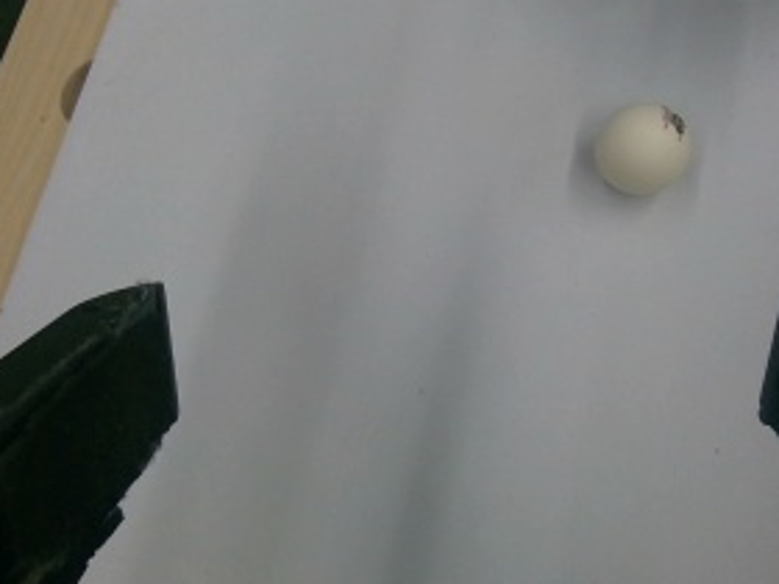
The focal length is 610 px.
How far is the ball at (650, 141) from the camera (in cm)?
25.0
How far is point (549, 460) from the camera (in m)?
0.264
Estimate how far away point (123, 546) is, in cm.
29.4
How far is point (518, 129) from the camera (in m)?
0.308
